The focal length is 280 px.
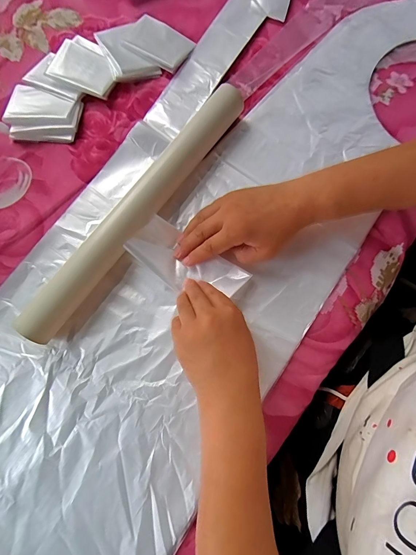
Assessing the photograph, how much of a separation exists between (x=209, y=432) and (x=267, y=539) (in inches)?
3.43

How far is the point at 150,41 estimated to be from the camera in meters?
0.37

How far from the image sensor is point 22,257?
0.33 m

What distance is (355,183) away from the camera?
0.27m

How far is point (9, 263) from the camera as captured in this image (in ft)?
1.10

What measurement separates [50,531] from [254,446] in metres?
0.22

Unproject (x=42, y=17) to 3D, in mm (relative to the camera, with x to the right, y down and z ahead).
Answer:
(-238, -373, 405)

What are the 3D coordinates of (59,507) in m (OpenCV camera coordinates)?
(-0.146, 0.225, 0.276)

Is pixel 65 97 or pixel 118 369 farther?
pixel 65 97

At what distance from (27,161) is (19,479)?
36.1cm

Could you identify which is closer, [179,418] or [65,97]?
[179,418]

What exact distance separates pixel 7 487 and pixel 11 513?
0.02 m

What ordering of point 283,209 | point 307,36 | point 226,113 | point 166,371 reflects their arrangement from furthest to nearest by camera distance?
point 307,36
point 226,113
point 166,371
point 283,209

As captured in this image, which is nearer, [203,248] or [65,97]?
[203,248]

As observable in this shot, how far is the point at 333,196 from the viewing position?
0.892ft

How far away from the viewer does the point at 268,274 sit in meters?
0.32

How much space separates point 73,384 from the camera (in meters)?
0.30

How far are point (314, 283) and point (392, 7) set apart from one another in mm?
411

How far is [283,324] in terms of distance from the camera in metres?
0.31

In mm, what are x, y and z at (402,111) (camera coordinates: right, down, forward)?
(251, -214, 363)

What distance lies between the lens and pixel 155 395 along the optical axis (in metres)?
0.30

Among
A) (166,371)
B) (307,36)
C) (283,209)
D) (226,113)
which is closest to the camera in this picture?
(283,209)

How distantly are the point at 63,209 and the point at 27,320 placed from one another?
0.14 meters
